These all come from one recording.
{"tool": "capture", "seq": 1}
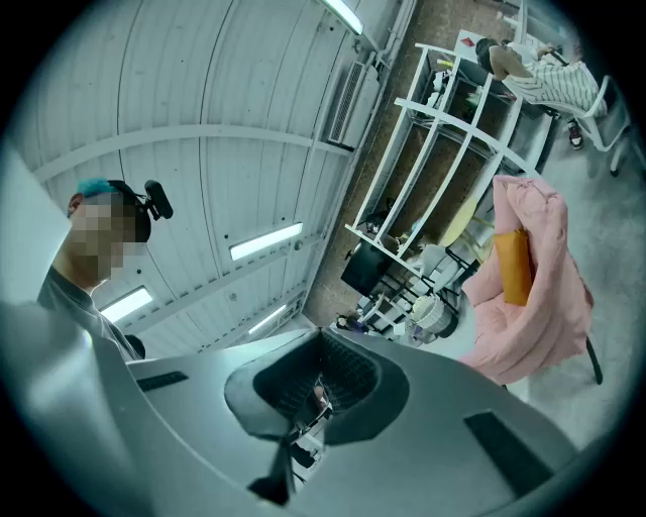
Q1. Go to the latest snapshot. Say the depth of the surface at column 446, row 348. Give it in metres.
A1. 1.21 m.

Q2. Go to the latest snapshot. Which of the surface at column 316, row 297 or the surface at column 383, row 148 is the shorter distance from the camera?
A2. The surface at column 383, row 148.

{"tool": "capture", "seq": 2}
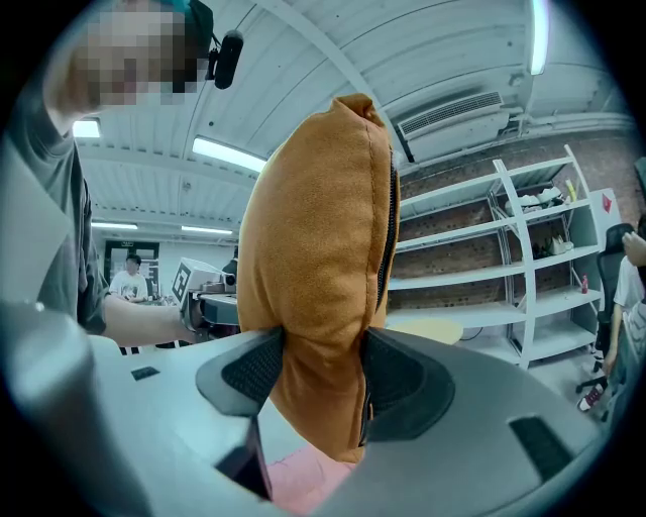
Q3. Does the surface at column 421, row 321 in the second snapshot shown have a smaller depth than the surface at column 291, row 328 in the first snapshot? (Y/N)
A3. Y.

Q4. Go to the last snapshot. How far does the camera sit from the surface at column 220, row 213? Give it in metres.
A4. 3.13 m.

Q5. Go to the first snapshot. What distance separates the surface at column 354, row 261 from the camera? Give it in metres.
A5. 2.94 m.

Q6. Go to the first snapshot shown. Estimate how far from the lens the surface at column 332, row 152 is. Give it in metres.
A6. 2.43 m.

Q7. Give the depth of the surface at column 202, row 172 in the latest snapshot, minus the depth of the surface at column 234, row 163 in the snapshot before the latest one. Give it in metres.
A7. 0.23 m.

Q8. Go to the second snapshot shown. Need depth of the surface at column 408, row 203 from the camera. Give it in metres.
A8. 1.38 m.

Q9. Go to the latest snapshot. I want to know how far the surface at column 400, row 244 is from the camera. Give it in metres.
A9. 1.42 m.

